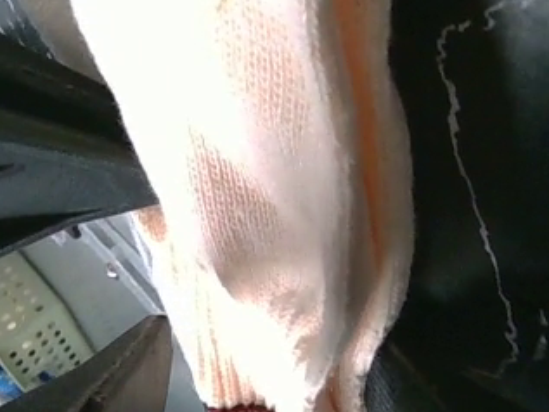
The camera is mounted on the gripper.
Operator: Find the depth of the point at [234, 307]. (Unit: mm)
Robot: ~144 millimeters
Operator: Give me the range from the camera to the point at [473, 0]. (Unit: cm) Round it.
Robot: ~8 centimeters
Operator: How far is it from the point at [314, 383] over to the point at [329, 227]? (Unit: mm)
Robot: ~40 millimeters
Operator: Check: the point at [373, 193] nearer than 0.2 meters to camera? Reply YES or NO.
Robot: YES
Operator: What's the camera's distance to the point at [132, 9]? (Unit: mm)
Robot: ~111 millimeters
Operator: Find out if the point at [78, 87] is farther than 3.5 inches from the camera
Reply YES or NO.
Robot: YES
